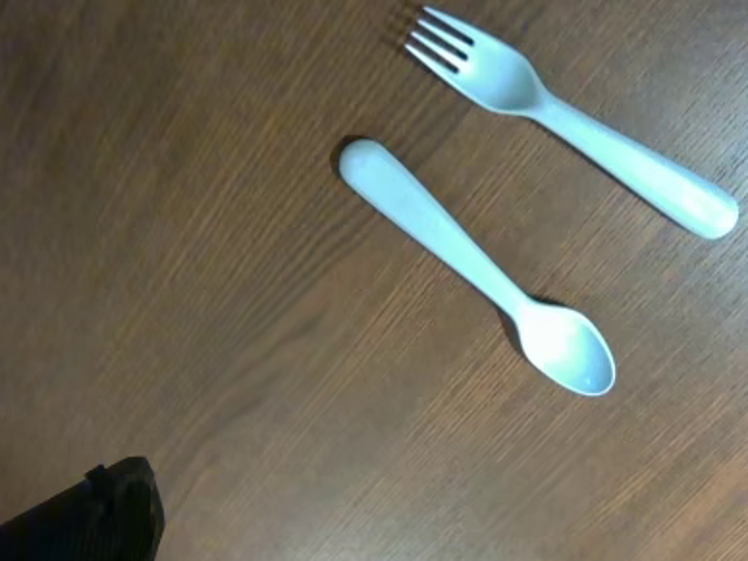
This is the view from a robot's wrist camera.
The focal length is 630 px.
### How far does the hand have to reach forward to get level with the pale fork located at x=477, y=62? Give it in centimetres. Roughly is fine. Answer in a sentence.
Along the tool axis, the pale fork located at x=477, y=62 sits beyond the tool tip by 19 centimetres.

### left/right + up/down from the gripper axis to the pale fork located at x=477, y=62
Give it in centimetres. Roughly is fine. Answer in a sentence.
To center the pale fork located at x=477, y=62 on the tool axis, the gripper moves 1 centimetre to the right and 4 centimetres up.

